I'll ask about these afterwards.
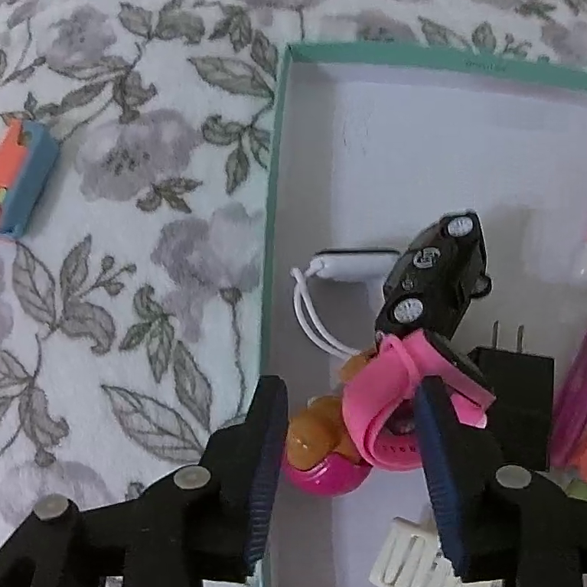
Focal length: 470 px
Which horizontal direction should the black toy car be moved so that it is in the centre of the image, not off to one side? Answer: left
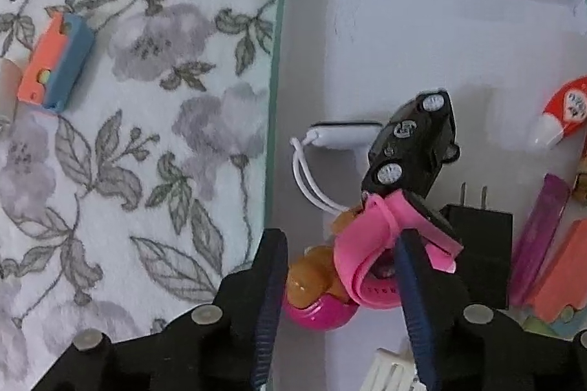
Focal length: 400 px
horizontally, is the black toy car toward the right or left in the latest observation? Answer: right
